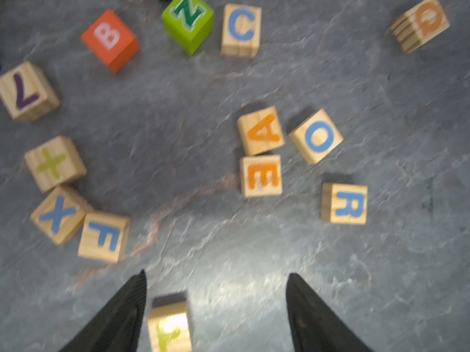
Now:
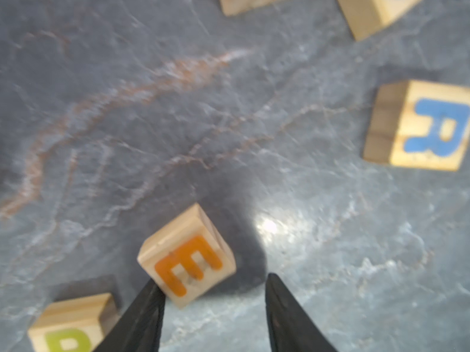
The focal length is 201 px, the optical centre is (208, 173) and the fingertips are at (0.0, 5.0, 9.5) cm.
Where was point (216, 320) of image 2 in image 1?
[248, 321]
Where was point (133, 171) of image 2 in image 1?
[203, 228]
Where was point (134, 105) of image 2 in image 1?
[205, 196]
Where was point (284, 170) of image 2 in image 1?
[280, 225]
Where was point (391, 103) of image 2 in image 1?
[327, 192]
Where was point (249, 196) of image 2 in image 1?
[263, 240]
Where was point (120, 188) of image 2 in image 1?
[196, 237]
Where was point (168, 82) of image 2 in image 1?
[221, 185]
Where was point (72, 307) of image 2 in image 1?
[168, 309]
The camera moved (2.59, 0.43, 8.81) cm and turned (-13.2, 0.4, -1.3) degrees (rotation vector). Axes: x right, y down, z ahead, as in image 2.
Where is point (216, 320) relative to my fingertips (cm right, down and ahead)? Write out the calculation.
Same point in image 1: (248, 321)
Lens distortion: small
With the camera's turn undone = (248, 321) rotated by (13.2, -0.4, 1.3) degrees = (239, 260)
Parallax in y = 260 - 320 = -60 px
Pixels from centre = 260 - 173 = 87 px
Depth = (focal length * move down - pixels from centre * move ahead) / parallax = (201 * 0.43 - 87 * 8.81) / (-60) = (86.43 - 766.47) / (-60) = -680.04 / (-60) = 11.3 cm
Right of the camera ~ 0.4 cm
Down from the camera ~ 7.8 cm
From the fingertips = (right, down, depth) - fingertips = (0.4, 7.8, 11.3) - (0.0, 5.0, 9.5) = (0.4, 2.8, 1.8) cm
Is that point where the fingertips would close? no
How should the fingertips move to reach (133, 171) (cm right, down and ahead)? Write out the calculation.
Same point in image 1: (203, 228)
Lens distortion: small
With the camera's turn undone = (203, 228) rotated by (13.2, -0.4, 1.3) degrees = (201, 180)
Parallax in x = 201 - 133 = 68 px
Pixels from centre = 201 - 208 = -7 px
Depth = (focal length * move right - pixels from centre * move ahead) / parallax = (201 * 2.59 - (-7) * 8.81) / 68 = (520.59 - (-61.67)) / 68 = 582.26 / 68 = 8.6 cm
Right of the camera = (x - centre x) * depth / focal length = (133 - 208) * 8.6 / 201 = -3.2 cm
Down from the camera = (y - centre y) * depth / focal length = (171 - 173) * 8.6 / 201 = -0.1 cm
From the fingertips = (right, down, depth) - fingertips = (-3.2, -0.1, 8.6) - (0.0, 5.0, 9.5) = (-3.2, -5.1, -0.9) cm
Is that point where the fingertips would close? no
